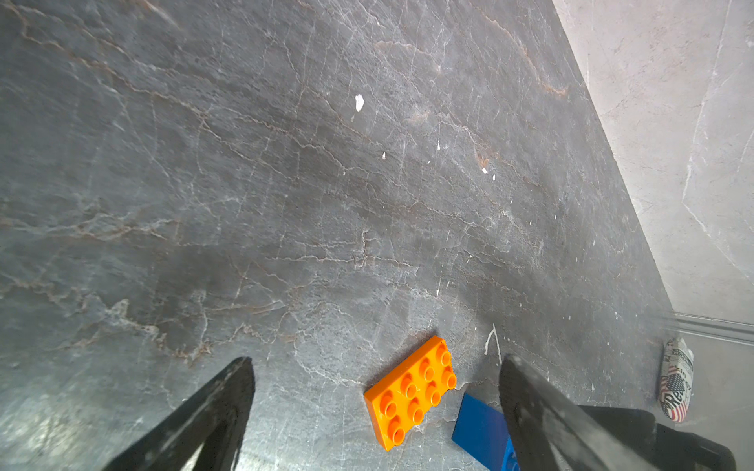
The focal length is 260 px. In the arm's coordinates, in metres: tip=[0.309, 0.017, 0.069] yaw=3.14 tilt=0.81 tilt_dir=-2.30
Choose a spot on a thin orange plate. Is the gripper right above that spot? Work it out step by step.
Thin orange plate: at (409, 394)
Spot straight below the gripper: (316, 336)
Gap right in the image ~ 0.056 m
Gap up in the image ~ -0.039 m
Image right, in the arm's axes = (cos(yaw), sin(yaw)) = (cos(3.14), sin(3.14)) = (-1.000, 0.002)
Image up, in the arm's axes = (-sin(yaw), cos(yaw)) = (-0.002, -1.000)
Move = gap right * image right + gap up * image up = 0.056 * (-1.000, 0.002) + (-0.039) * (-0.002, -1.000) = (-0.056, 0.039) m
Goal = tip + move = (0.309, 0.017) + (-0.056, 0.039) = (0.253, 0.056) m
Distance to move = sqrt((-0.056)**2 + 0.039**2) = 0.068 m
Lined up (within 0.02 m)? 0.068 >= 0.02, so no
